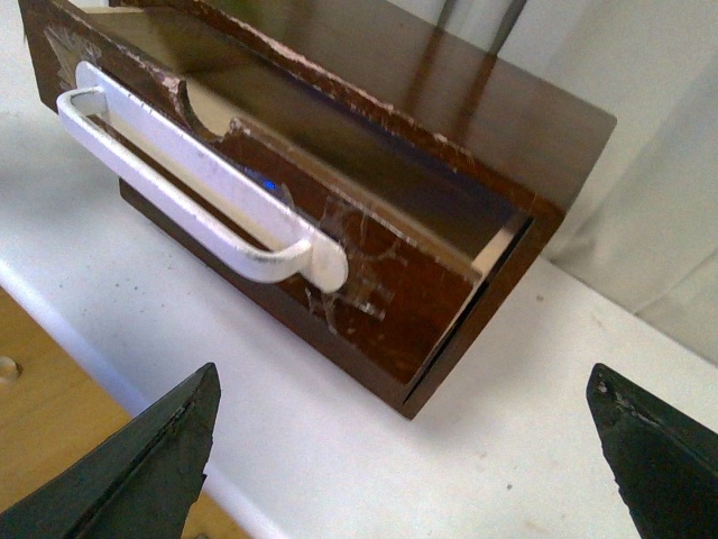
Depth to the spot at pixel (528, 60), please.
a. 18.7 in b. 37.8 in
a

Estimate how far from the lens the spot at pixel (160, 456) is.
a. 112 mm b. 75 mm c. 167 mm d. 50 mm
b

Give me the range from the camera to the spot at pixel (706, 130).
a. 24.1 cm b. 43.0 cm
b

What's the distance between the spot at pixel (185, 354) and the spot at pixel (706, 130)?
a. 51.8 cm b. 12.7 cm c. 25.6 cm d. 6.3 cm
a

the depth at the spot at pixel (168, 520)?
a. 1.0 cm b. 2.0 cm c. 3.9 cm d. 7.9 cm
d

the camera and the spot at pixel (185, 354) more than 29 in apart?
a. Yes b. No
b

